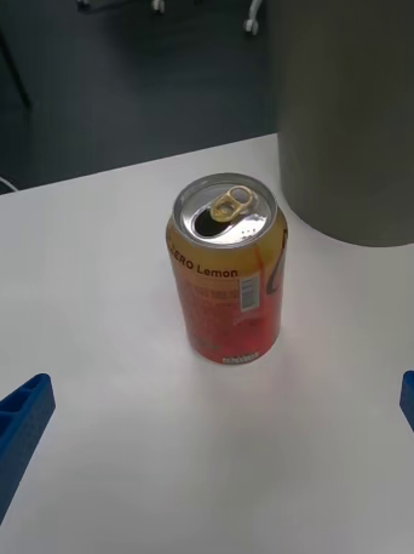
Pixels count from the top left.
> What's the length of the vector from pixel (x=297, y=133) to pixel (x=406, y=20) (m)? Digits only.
0.117
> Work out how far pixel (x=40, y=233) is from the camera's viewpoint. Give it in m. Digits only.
0.411
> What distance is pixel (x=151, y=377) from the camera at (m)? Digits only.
0.330
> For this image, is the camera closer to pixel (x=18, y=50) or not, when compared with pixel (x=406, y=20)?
No.
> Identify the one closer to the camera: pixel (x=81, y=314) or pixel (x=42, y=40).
pixel (x=81, y=314)
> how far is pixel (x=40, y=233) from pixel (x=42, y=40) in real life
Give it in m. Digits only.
1.929
